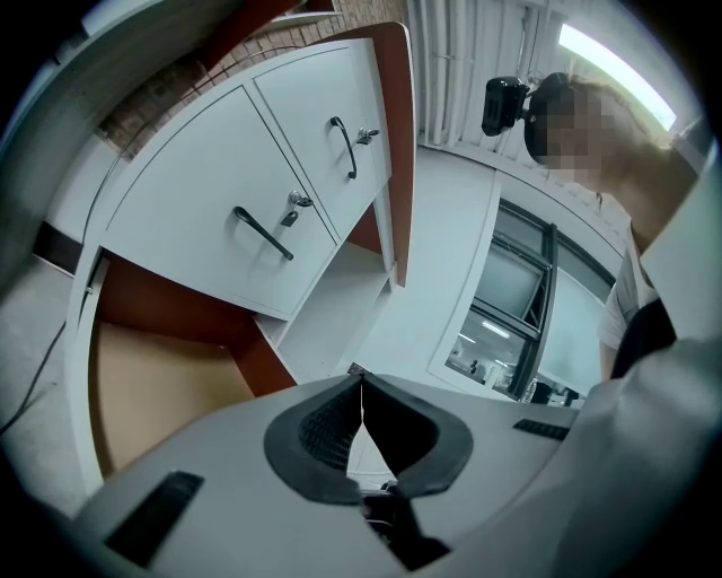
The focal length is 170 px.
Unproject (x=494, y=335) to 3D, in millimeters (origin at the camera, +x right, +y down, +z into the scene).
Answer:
(1350, 464, 1413)

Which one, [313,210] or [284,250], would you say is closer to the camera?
[284,250]

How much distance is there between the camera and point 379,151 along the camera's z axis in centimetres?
31.7

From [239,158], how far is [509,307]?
7.361ft

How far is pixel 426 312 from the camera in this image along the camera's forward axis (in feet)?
3.839

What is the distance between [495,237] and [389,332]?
1595mm

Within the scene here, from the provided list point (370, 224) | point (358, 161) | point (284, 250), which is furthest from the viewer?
point (370, 224)

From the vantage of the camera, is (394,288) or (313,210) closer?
(313,210)

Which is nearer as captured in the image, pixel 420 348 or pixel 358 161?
pixel 358 161

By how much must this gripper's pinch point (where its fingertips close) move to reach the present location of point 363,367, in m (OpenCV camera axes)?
(0.023, 0.484, 1.003)

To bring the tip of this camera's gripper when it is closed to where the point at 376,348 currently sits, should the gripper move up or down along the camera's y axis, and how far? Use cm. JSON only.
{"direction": "down", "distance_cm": 35.5}

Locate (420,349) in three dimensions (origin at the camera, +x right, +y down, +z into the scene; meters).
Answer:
(0.416, 0.411, 1.097)

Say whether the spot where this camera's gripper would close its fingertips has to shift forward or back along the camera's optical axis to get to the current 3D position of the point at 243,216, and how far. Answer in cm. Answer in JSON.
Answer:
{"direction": "forward", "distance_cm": 4.2}

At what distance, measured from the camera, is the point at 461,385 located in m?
0.973

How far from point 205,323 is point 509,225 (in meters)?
2.845

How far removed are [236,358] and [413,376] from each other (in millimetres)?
1064

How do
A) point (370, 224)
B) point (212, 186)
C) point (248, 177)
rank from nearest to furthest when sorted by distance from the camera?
1. point (212, 186)
2. point (248, 177)
3. point (370, 224)

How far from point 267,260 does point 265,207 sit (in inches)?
2.88

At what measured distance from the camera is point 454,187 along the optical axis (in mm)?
1512

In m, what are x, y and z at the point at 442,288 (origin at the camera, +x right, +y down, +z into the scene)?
(0.626, -0.008, 1.207)

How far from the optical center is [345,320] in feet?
2.692

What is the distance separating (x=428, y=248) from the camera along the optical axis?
1331mm

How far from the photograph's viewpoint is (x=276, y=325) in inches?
12.32

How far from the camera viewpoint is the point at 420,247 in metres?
1.345

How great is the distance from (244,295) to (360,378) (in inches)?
7.86

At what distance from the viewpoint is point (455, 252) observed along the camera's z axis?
1284 mm

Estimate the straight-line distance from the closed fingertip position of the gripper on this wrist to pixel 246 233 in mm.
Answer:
198
